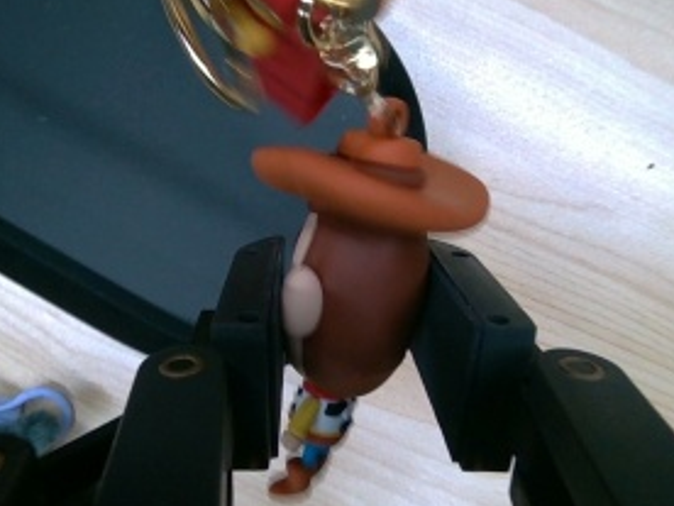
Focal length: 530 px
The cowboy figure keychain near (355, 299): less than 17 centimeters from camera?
Yes
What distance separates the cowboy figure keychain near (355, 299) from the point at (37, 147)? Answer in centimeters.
19.9
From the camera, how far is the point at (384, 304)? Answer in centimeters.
8.8
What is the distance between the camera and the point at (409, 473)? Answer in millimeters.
229
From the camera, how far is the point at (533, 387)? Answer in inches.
2.9
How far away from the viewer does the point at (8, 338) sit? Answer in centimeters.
23.3
